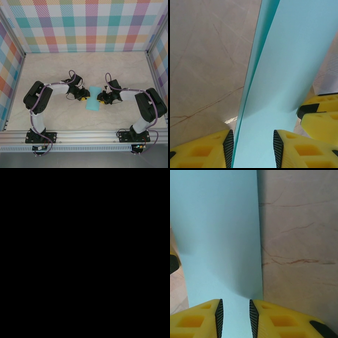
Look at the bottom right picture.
What 3D move, in the hand's own frame, puts the fingertips on the paper @ (214,218) (m)? Round it. Answer in a sentence. -> The hand-frame displacement from the fingertips to the paper @ (214,218) is 0.01 m left, 0.05 m up and 0.02 m forward.
